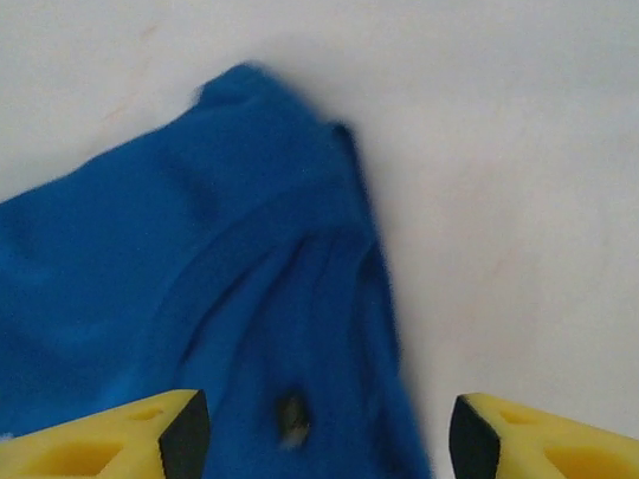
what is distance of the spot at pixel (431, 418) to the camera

17.4 cm

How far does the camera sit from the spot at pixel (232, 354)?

17.2 cm

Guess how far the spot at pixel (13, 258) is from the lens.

20.4 cm

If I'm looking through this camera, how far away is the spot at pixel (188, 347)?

17.6 cm

